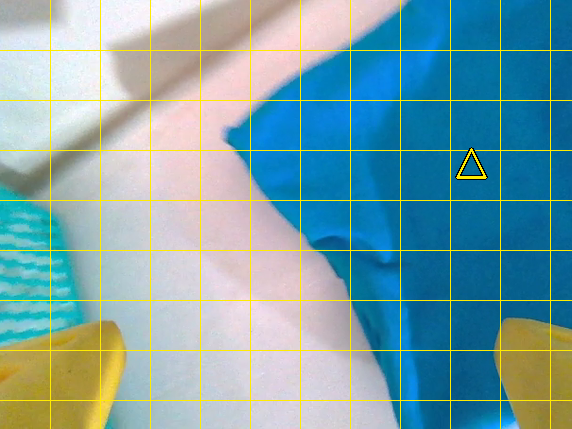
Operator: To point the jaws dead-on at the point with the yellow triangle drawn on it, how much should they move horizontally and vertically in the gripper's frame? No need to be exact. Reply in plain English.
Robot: Needs 9 centimeters right and 0 centimeters up to point at the point with the yellow triangle drawn on it.
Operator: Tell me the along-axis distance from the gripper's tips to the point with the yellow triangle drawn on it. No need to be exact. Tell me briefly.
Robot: Still 12 centimeters.
